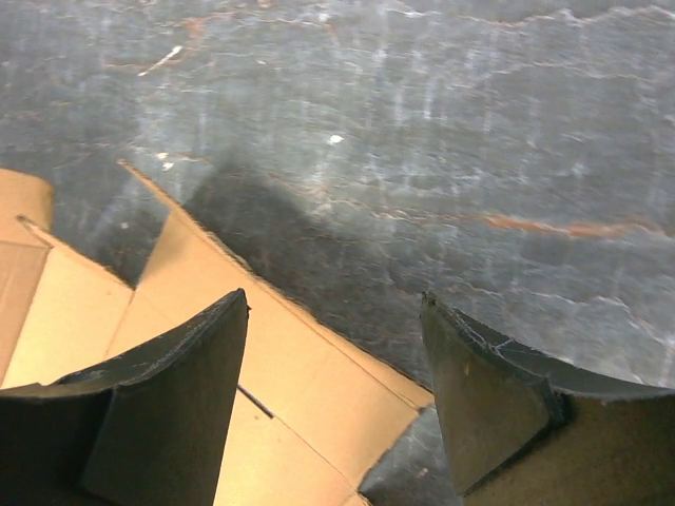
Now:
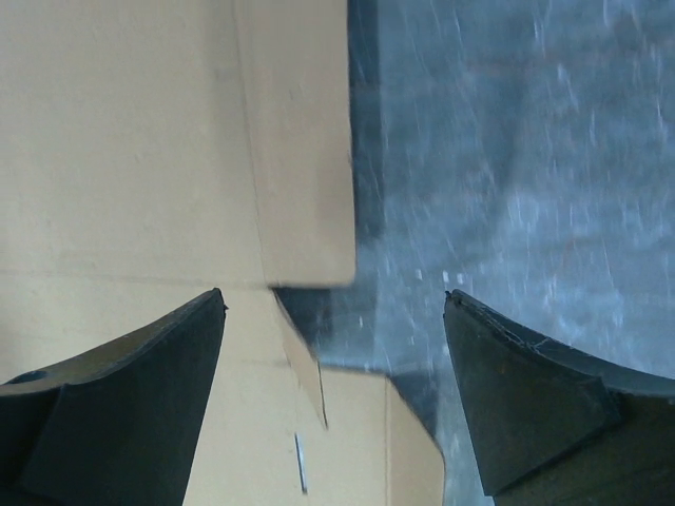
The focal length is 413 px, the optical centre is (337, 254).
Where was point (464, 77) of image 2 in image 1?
[266, 181]
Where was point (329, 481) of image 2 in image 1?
hidden
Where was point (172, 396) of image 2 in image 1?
on the gripper
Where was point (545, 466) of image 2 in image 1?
on the gripper
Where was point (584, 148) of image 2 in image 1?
[333, 270]
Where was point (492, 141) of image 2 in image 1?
[273, 237]
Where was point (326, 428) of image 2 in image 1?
hidden
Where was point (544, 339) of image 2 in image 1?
on the gripper
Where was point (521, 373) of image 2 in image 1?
on the gripper
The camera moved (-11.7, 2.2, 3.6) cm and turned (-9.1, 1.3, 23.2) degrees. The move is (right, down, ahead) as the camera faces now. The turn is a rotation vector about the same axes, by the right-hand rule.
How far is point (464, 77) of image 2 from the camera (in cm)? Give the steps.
In image 1: (266, 181)
Lens distortion: small
Corrected for the turn = (266, 181) rotated by (9.1, -1.3, -23.2) degrees = (216, 150)
Disparity in x = 216 - 464 = -248 px
Pixels from centre = 216 - 337 = -121 px
Depth = (focal length * move right - pixels from centre * move ahead) / disparity = (413 * (-11.7) - (-121) * 3.6) / (-248) = (-4832.1 - (-435.6)) / (-248) = -4396.5 / (-248) = 17.7 cm
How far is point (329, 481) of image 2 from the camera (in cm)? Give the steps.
In image 1: hidden, so can't triangulate
Depth ~ 29.8 cm
